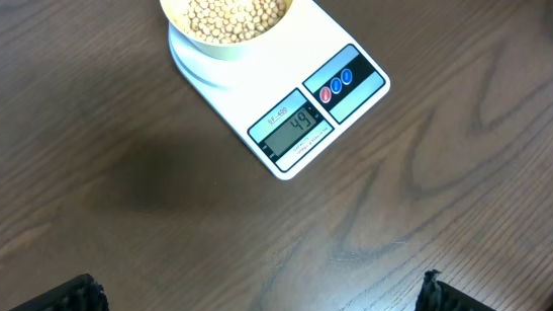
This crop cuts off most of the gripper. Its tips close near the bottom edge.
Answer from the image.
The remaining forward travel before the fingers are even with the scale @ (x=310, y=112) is 247 millimetres.
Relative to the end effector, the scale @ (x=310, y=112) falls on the right.
